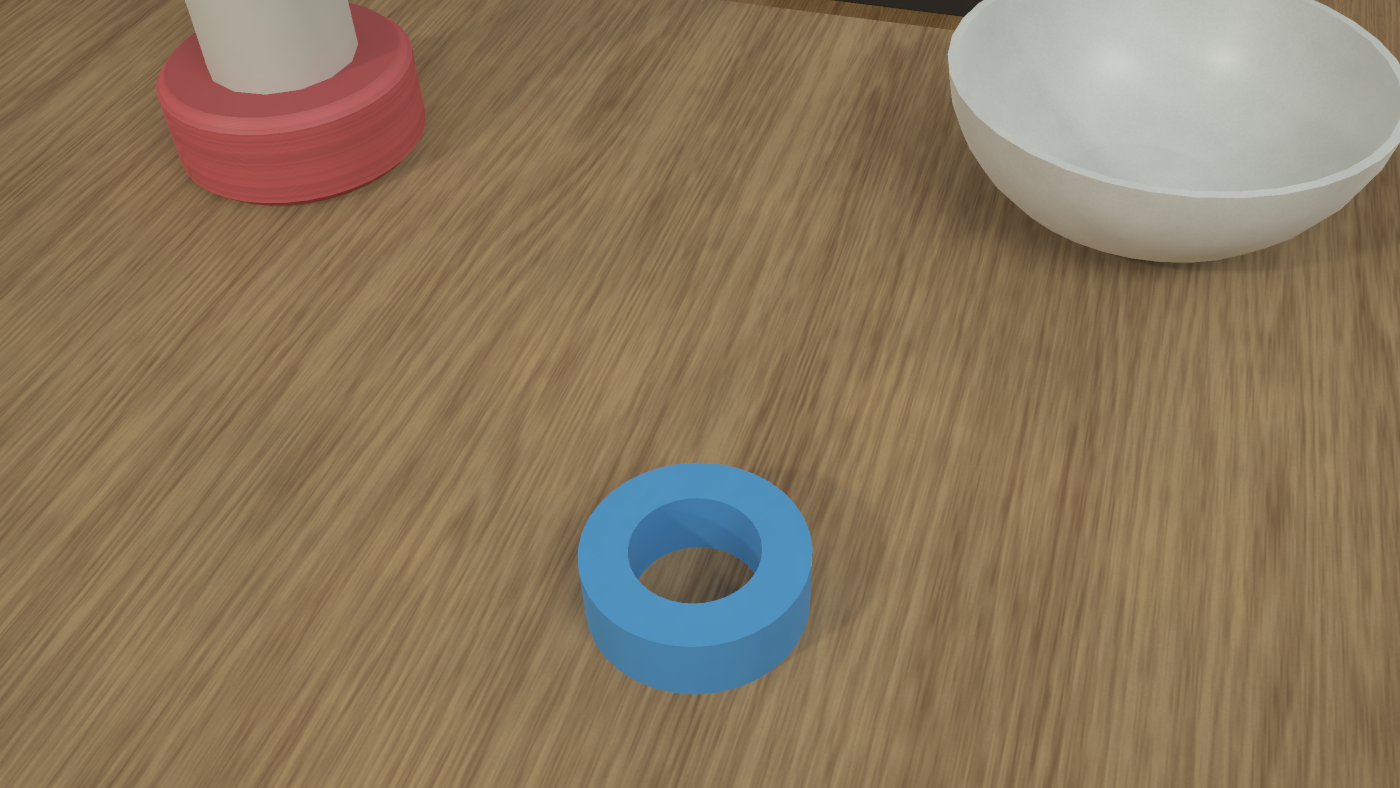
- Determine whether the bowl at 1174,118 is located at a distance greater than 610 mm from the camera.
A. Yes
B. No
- B
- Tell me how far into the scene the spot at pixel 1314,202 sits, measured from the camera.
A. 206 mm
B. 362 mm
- B
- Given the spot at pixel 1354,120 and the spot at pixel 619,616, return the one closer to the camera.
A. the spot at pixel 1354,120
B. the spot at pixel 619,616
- B
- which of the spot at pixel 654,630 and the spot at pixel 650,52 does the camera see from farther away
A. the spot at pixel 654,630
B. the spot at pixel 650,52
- B
